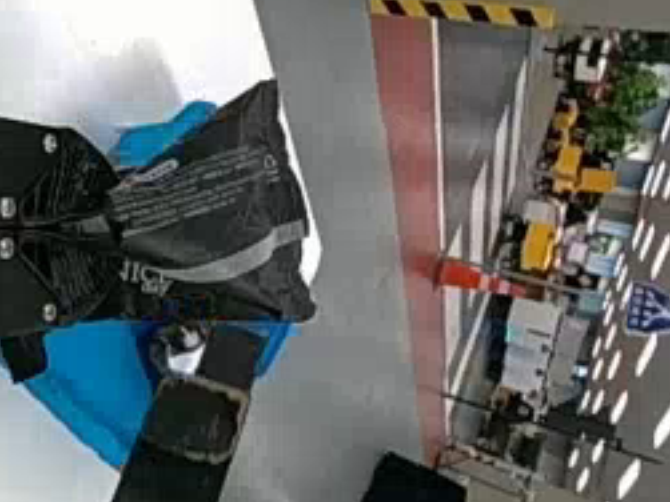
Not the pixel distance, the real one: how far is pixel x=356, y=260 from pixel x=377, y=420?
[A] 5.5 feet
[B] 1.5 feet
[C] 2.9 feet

A

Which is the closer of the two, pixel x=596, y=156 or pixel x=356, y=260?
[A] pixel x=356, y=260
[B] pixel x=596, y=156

A

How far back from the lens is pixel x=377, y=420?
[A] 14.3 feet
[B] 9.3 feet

A

